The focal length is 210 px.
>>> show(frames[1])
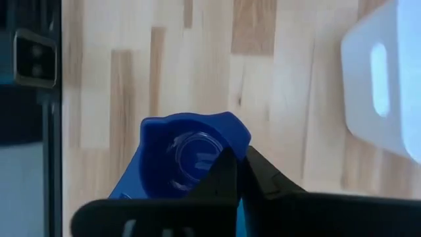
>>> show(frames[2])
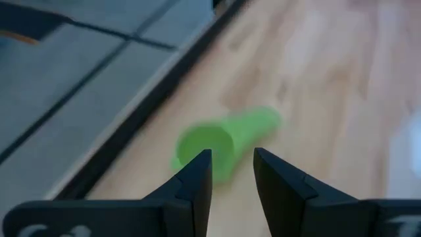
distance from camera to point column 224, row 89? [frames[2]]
Approximately 35.5cm.

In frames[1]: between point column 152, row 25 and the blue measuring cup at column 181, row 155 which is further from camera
Point column 152, row 25.

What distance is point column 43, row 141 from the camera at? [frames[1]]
Approximately 23.5cm.

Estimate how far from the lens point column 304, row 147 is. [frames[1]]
Approximately 23.5cm.

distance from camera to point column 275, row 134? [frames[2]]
Approximately 28.4cm.

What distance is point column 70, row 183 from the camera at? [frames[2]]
Approximately 29.2cm.

